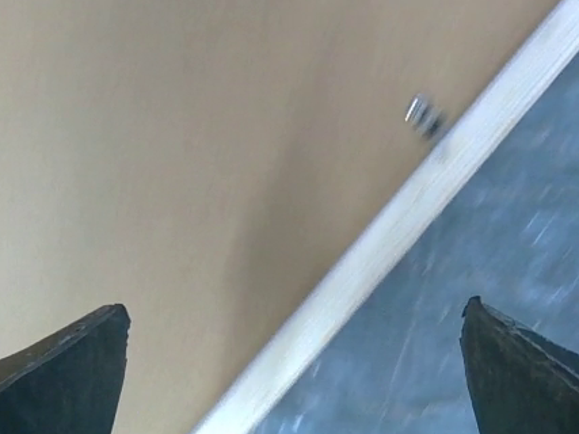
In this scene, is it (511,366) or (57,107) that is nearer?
(511,366)

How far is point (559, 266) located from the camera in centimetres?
23.7

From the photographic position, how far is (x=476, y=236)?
234mm

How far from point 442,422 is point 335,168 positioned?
4.54 inches

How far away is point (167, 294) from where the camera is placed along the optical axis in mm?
228

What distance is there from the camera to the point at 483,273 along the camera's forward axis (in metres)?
0.235

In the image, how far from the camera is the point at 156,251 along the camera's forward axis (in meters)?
0.226

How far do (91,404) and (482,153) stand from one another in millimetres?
173

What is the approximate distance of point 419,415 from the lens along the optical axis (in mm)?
239

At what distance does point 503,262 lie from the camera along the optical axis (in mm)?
235

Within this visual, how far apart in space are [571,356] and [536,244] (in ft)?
0.465

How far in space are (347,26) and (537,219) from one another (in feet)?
0.350

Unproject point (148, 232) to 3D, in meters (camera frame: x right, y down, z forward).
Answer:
(-0.054, 0.006, 0.225)

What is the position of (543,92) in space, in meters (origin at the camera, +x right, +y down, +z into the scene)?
(0.099, -0.048, 0.230)

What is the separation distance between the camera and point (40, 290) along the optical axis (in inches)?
8.86

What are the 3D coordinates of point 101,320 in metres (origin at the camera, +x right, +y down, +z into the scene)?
(-0.041, 0.023, 0.128)

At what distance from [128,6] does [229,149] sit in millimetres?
62

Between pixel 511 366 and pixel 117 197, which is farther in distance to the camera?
pixel 117 197

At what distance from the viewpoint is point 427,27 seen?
22.4cm

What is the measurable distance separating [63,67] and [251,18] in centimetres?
7.1

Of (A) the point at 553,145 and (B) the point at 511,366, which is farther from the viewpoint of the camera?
(A) the point at 553,145
